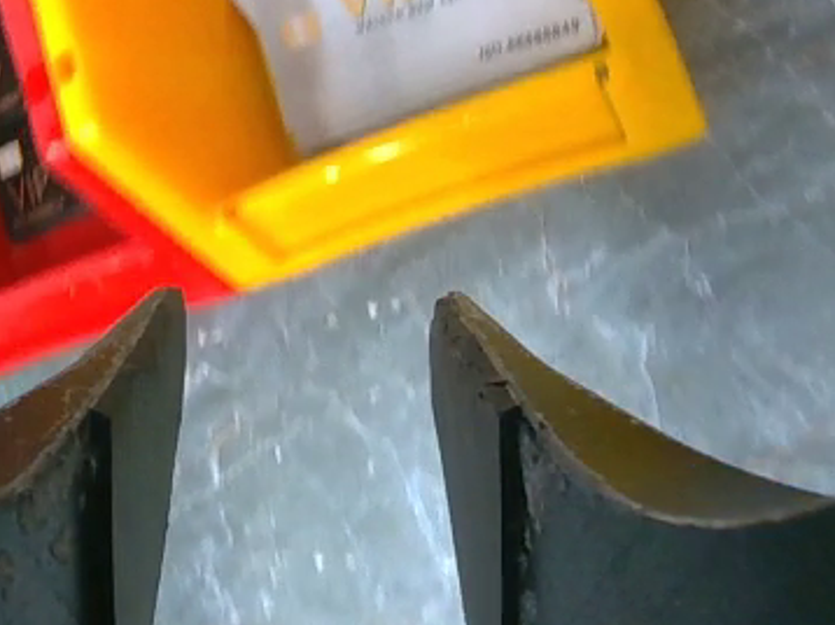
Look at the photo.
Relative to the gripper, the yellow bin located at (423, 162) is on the right.
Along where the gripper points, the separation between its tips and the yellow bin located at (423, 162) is 2.1 inches.
